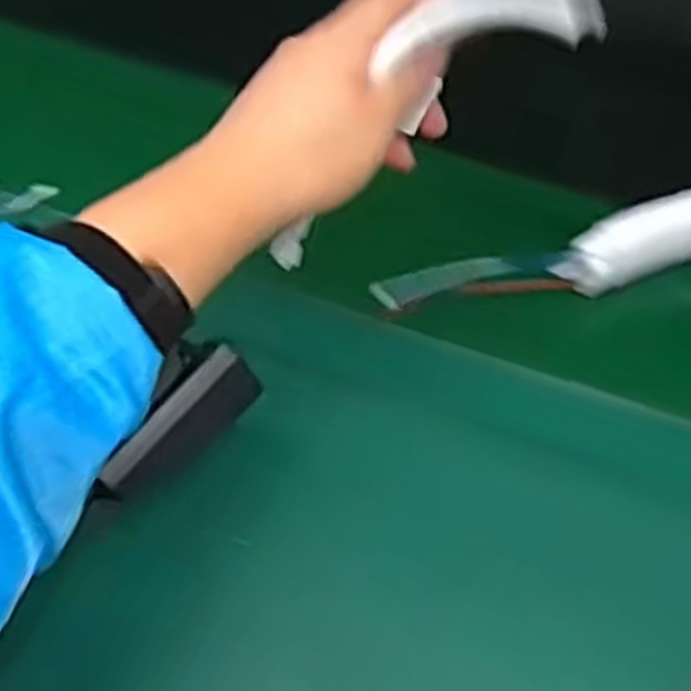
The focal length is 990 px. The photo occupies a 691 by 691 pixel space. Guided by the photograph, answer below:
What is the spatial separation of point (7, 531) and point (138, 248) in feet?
0.330

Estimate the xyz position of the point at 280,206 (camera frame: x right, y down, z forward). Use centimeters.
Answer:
(-2.4, -5.5, 39.2)

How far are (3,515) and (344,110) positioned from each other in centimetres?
18.9

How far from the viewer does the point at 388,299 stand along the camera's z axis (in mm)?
509

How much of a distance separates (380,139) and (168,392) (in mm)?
131

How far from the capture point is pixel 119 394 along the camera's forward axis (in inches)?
14.04

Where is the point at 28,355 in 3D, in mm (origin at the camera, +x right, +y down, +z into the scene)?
(-96, 1, 336)

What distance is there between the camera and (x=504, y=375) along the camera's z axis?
602 millimetres

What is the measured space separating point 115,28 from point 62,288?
31.45 inches

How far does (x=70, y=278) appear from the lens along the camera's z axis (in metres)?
0.352

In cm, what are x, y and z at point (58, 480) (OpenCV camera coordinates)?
(-8.9, 4.1, 34.9)

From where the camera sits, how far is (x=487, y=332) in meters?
0.596

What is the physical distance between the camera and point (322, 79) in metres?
0.404

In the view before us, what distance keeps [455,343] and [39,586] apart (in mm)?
267

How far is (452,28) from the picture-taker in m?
0.397

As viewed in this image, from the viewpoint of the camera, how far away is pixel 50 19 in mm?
1031

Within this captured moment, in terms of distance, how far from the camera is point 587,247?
0.503m
